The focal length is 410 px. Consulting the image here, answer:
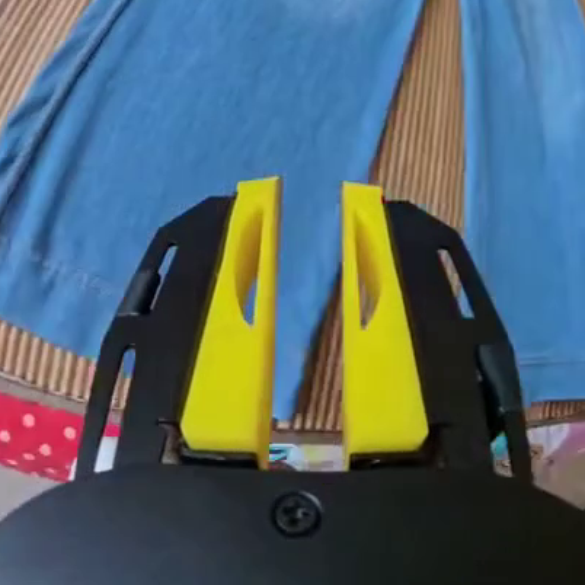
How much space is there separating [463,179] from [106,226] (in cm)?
27.2

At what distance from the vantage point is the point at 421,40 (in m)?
0.29

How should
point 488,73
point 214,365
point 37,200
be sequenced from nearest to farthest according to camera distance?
1. point 214,365
2. point 37,200
3. point 488,73

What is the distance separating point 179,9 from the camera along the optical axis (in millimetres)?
227

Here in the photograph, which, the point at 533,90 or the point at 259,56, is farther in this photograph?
the point at 533,90

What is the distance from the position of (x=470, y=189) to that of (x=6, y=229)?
0.34 meters

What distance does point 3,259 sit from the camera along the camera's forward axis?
0.21m

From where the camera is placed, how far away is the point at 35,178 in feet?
0.69

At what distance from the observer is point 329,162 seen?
0.870ft

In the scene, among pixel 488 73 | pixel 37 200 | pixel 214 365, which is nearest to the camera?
pixel 214 365

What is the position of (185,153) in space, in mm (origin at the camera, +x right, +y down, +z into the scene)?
(-67, -83, 237)

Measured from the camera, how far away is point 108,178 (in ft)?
0.74

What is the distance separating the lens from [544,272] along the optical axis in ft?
1.13

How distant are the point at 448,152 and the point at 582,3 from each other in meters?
0.41

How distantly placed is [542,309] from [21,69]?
459mm

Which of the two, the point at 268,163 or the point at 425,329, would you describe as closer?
the point at 425,329

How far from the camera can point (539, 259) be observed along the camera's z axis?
0.34m

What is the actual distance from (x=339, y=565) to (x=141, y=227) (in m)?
0.22

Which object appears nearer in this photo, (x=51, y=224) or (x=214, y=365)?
(x=214, y=365)

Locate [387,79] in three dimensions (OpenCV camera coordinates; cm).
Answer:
(7.2, -15.9, 27.5)

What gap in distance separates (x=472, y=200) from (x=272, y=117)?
177mm

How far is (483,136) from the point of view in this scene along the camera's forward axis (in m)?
0.32

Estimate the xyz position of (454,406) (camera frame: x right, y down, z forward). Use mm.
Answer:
(29, 22, 71)
